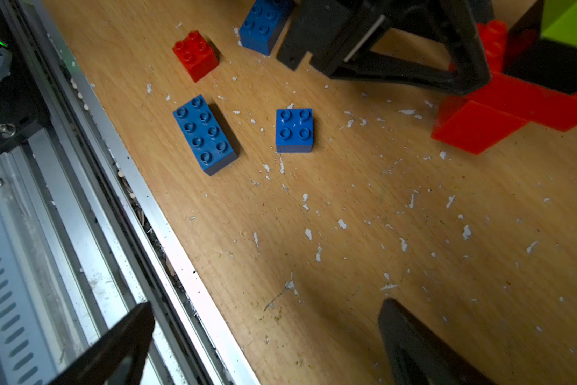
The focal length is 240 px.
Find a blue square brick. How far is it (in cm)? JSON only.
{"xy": [294, 130], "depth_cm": 20.0}
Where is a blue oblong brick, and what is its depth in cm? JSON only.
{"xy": [204, 134], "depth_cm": 20.9}
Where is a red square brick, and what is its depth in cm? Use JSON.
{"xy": [195, 55], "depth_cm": 22.8}
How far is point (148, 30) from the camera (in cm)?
26.7
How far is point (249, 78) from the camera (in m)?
0.237
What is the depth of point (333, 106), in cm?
22.1
